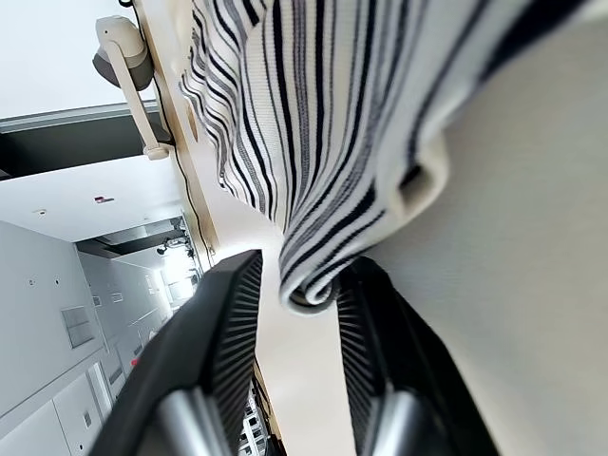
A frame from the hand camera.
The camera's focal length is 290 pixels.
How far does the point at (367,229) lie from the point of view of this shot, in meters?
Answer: Roughly 0.069 m
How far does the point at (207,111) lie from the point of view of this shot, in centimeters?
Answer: Roughly 15.7 cm
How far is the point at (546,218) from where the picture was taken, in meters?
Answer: Roughly 0.048 m
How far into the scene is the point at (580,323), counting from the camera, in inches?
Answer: Roughly 1.9 in
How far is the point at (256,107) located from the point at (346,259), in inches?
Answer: Roughly 2.7 in
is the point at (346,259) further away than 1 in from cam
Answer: Yes
